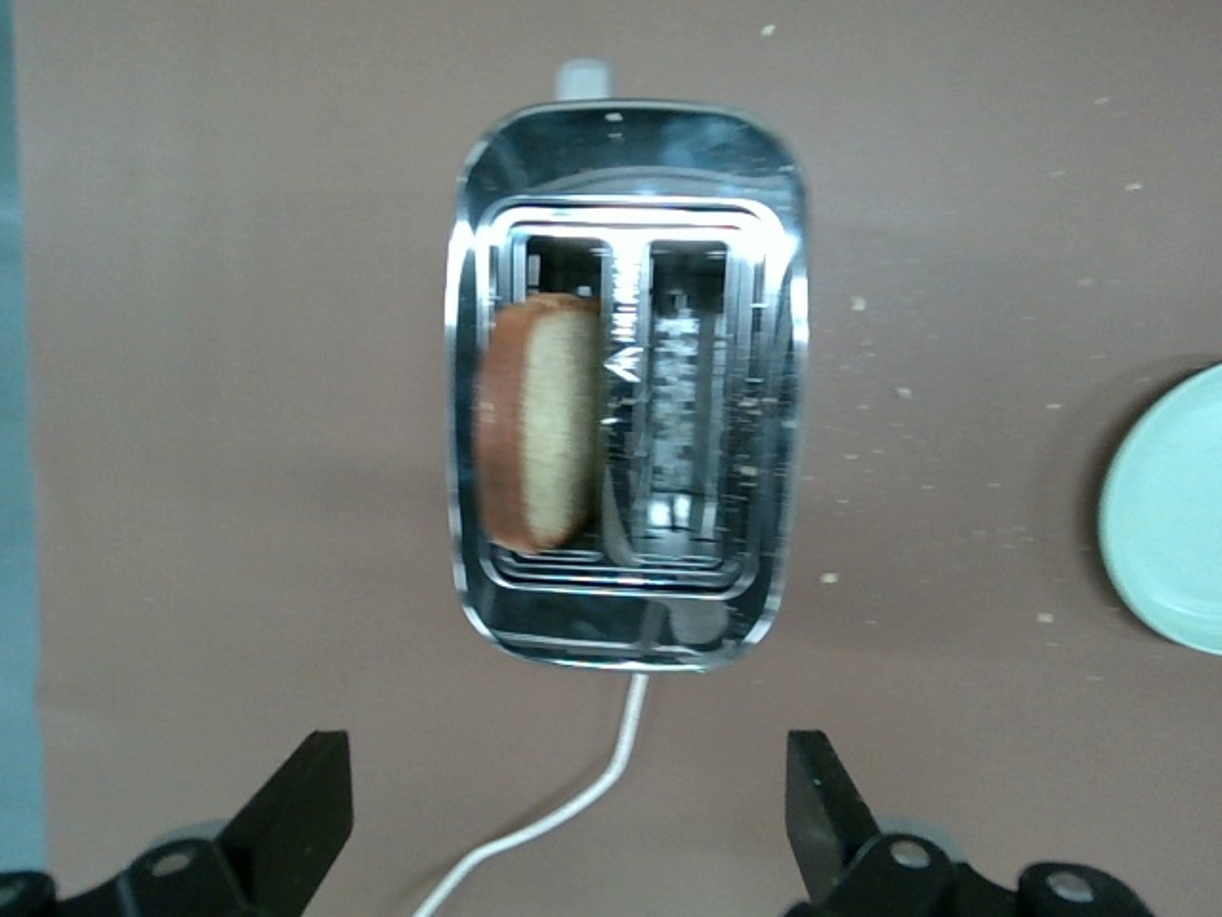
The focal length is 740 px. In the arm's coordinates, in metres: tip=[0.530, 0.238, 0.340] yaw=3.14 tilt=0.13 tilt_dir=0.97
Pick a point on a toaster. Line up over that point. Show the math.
Toaster: pixel (764, 383)
Where the gripper would land: (620, 536)
Gap right in the picture: about 0.062 m
Gap up in the picture: about 0.066 m
Picture right, in the arm's axes = (cos(yaw), sin(yaw)) = (cos(3.14), sin(3.14)) = (-1.000, 0.002)
Picture up, in the arm's axes = (-sin(yaw), cos(yaw)) = (-0.002, -1.000)
Move = gap right * picture right + gap up * picture up = 0.062 * (-1.000, 0.002) + 0.066 * (-0.002, -1.000) = (-0.062, -0.066) m
New position = tip + move = (0.530, 0.238) + (-0.062, -0.066) = (0.468, 0.172) m
Length of the move = sqrt((-0.062)^2 + (-0.066)^2) = 0.091 m
Lined up to begin with (within 0.02 m)? 0.091 >= 0.02, so no
